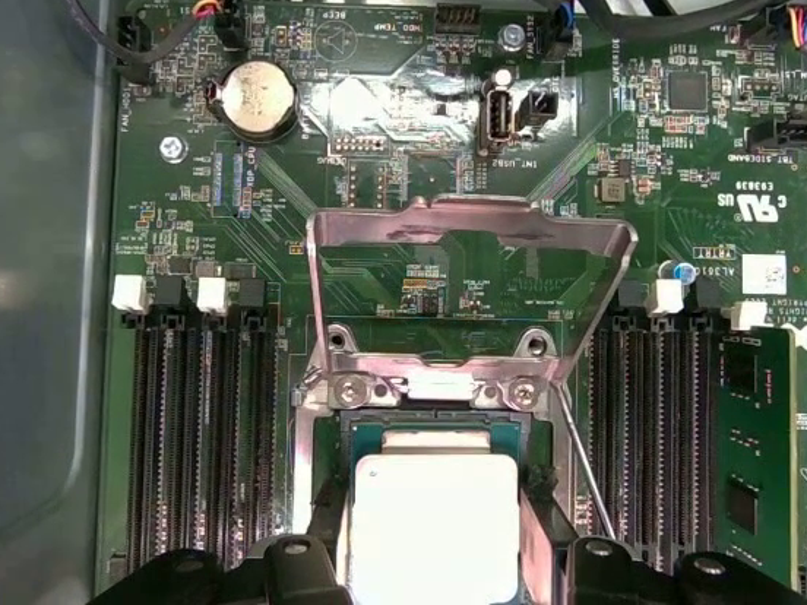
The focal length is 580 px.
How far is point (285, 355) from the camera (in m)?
0.16
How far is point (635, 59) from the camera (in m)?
0.17
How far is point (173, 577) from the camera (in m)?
0.09
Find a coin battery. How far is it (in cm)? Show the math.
Location: (259, 103)
Opposite edges: (231, 67), (280, 136)
Size in the image = sqrt((280 - 231)**2 + (136 - 67)**2) = 85 px
Physical size ~ 2.3 cm
Depth = focal length * physical size / size in the image = 580 * 2.3 / 85 = 15.7 cm
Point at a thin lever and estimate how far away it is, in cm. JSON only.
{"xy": [586, 469], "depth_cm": 15.9}
